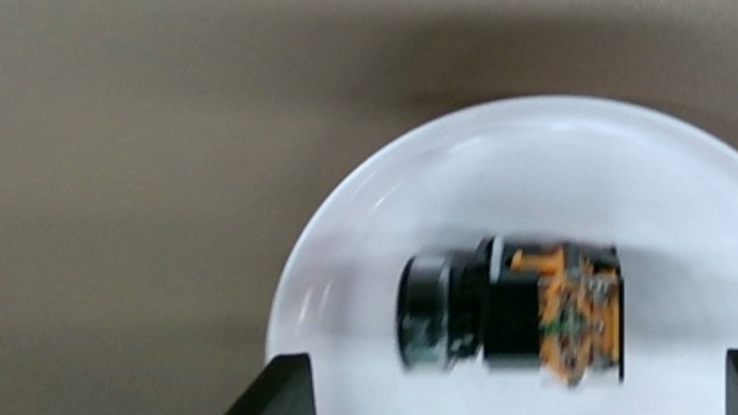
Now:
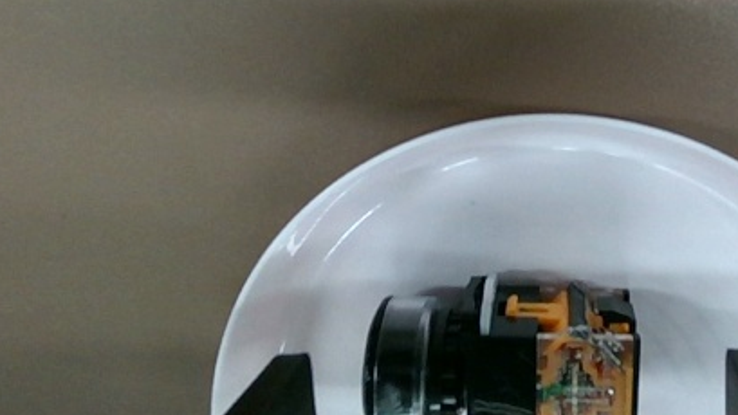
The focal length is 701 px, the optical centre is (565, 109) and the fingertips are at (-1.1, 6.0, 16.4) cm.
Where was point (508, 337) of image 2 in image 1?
[514, 284]
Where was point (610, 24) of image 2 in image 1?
[593, 26]
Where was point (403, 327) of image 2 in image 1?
[426, 280]
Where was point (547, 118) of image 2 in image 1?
[543, 100]
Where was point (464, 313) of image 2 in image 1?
[477, 265]
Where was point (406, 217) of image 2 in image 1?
[425, 190]
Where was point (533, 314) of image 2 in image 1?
[535, 265]
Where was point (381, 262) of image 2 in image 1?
[405, 229]
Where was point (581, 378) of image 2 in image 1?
[576, 314]
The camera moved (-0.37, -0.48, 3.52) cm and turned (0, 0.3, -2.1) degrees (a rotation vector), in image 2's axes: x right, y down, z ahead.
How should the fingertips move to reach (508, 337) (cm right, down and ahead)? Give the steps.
In image 1: (514, 284)
Lens distortion: small
Corrected for the turn = (514, 284) rotated by (0, -0.3, 2.1) degrees = (504, 282)
Shift in y = 282 - 337 = -55 px
Pixels from centre = 282 - 109 = 173 px
Depth = (focal length · move down - pixels from centre · move ahead) / shift = (701 · (-0.48) - 173 · 3.52) / (-55) = (-336.48 - 608.96) / (-55) = -945.44 / (-55) = 17.2 cm
Right of the camera = (x - centre x) · depth / focal length = (508 - 565) · 17.2 / 701 = -1.4 cm
Down from the camera = (y - centre y) · depth / focal length = (337 - 109) · 17.2 / 701 = 5.6 cm
From the fingertips = (right, down, depth) - fingertips = (-1.4, 5.6, 17.2) - (-1.1, 6.0, 16.4) = (-0.3, -0.4, 0.8) cm
Between the fingers? maybe
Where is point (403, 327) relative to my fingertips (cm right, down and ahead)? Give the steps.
In image 1: (426, 280)
Lens distortion: small
Corrected for the turn = (426, 280) rotated by (0, -0.3, 2.1) degrees = (416, 275)
Shift in y = 275 - 327 = -52 px
Pixels from centre = 275 - 109 = 166 px
Depth = (focal length · move down - pixels from centre · move ahead) / shift = (701 · (-0.48) - 166 · 3.52) / (-52) = (-336.48 - 584.32) / (-52) = -920.8 / (-52) = 17.7 cm
Right of the camera = (x - centre x) · depth / focal length = (403 - 565) · 17.7 / 701 = -4.1 cm
Down from the camera = (y - centre y) · depth / focal length = (327 - 109) · 17.7 / 701 = 5.5 cm
From the fingertips = (right, down, depth) - fingertips = (-4.1, 5.5, 17.7) - (-1.1, 6.0, 16.4) = (-3.0, -0.5, 1.3) cm
Between the fingers? maybe
